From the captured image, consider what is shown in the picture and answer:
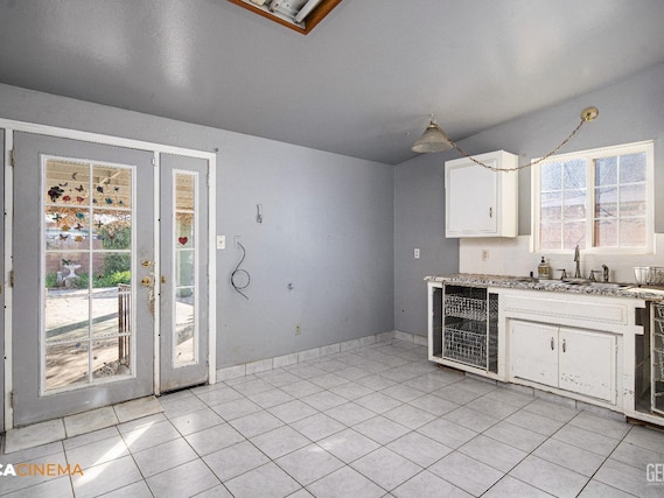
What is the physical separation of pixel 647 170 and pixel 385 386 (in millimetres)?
2979

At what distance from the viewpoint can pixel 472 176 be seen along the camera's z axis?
12.8 feet

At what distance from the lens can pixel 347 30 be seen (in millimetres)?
2306

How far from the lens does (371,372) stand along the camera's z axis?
3.81 m

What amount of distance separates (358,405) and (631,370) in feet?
6.66

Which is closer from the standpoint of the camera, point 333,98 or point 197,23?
point 197,23

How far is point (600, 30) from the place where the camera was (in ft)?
8.53

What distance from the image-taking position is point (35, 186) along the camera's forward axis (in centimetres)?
258

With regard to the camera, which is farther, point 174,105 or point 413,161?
point 413,161

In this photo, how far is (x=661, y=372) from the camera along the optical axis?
2.70 metres

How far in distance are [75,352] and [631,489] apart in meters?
3.75

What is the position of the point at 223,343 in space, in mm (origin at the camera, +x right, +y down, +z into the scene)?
(-1073, 931, 3524)

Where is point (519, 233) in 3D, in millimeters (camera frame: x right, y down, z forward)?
(1997, -162, 3937)

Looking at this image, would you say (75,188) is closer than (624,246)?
Yes

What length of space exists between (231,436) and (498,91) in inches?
142

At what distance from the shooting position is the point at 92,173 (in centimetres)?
282

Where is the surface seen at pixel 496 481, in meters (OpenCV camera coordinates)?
(0.93, 1.31, 2.08)

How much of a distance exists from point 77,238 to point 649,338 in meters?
4.52

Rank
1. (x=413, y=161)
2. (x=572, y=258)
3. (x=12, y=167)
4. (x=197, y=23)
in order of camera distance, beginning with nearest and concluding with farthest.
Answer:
(x=197, y=23) → (x=12, y=167) → (x=572, y=258) → (x=413, y=161)

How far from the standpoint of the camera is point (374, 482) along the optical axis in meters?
2.05

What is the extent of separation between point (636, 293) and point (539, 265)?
40.6 inches

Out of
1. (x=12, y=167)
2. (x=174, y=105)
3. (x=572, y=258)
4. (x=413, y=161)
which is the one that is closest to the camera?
(x=12, y=167)

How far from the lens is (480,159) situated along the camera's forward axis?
384 cm
